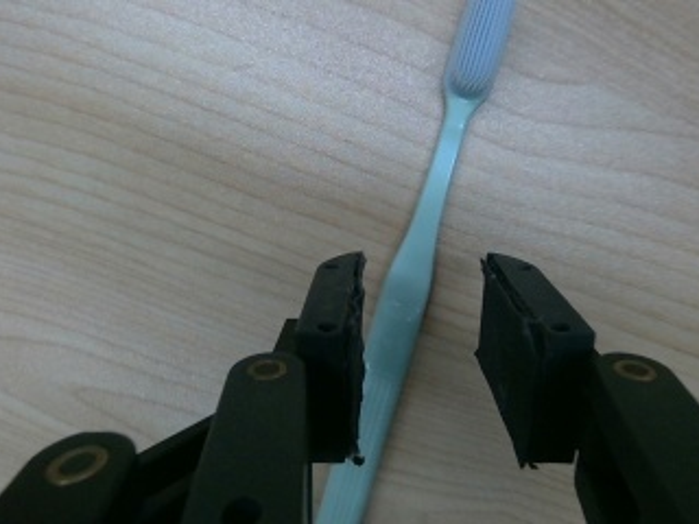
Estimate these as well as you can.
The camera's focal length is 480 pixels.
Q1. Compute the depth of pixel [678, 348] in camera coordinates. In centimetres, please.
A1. Its depth is about 12.7 cm.

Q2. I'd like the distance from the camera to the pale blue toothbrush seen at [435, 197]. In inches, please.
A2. The camera is 4.9 in from the pale blue toothbrush seen at [435, 197].

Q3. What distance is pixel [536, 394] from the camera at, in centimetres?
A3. The camera is 7.1 cm from pixel [536, 394].

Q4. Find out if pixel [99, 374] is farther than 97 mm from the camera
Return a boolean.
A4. True

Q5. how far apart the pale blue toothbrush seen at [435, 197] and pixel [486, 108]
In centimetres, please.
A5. Straight line: 2.7 cm.

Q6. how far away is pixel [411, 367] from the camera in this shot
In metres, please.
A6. Approximately 0.134 m.

